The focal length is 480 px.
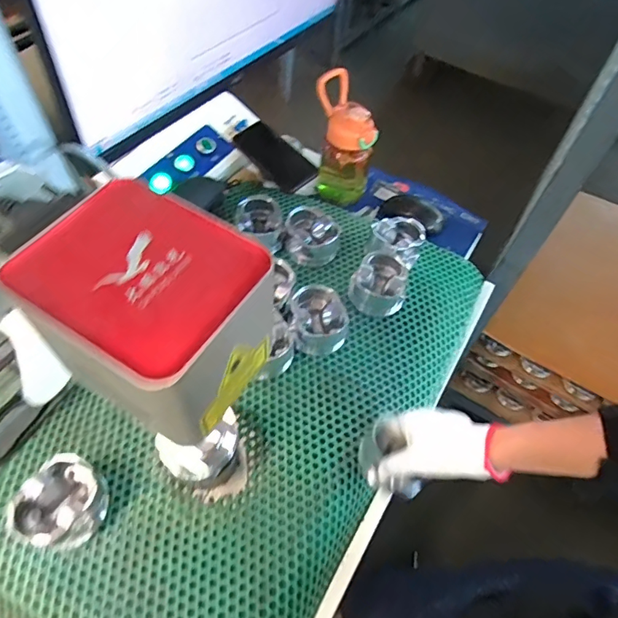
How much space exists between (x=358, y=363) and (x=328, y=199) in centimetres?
34.6

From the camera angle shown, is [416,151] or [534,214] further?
[416,151]

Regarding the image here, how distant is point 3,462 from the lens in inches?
21.98

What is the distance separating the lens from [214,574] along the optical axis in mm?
501

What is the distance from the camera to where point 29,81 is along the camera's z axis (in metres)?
0.44

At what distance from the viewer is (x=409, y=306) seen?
71.9 centimetres

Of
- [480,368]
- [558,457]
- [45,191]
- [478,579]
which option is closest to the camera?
[45,191]

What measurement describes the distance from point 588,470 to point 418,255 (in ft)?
1.38

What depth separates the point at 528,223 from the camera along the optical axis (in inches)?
32.78

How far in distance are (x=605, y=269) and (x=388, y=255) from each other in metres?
0.97

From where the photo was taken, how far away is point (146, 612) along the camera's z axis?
48.0cm

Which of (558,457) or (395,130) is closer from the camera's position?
(558,457)

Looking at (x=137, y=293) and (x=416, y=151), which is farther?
(x=416, y=151)

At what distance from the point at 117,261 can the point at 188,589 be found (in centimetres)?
39.5

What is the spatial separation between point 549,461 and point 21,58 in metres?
0.60

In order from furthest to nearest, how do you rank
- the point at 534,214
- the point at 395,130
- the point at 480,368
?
the point at 395,130, the point at 480,368, the point at 534,214

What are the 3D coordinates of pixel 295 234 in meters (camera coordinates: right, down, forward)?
(-0.021, -0.113, 0.720)

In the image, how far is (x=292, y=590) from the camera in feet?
1.65

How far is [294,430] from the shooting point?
0.59m

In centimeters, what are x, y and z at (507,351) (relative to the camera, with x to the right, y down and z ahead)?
(46.0, 9.8, 110.4)

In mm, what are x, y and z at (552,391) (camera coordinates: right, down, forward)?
(567, 192, 1106)

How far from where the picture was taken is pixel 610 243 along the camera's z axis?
1303 millimetres

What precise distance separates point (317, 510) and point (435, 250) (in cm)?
46.1
